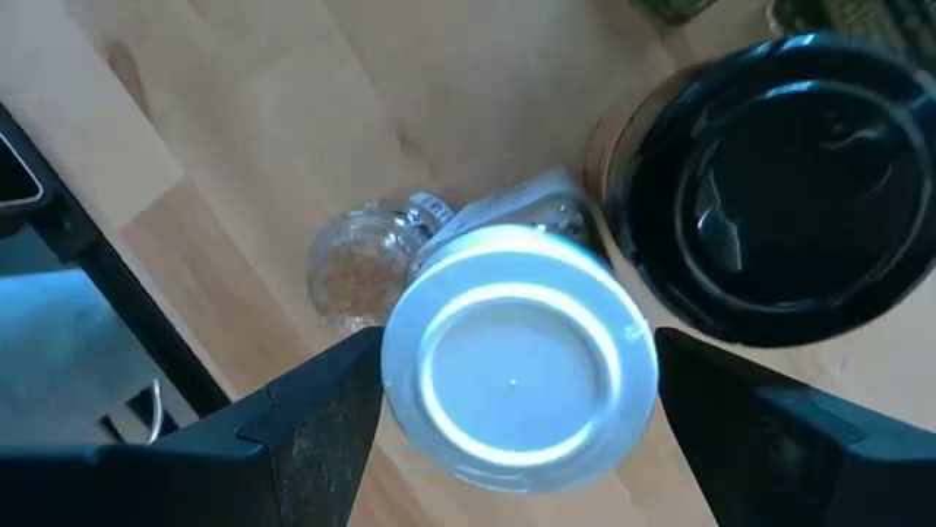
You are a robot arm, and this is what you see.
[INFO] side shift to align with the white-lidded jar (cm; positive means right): -0.4
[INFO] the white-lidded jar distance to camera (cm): 8.5
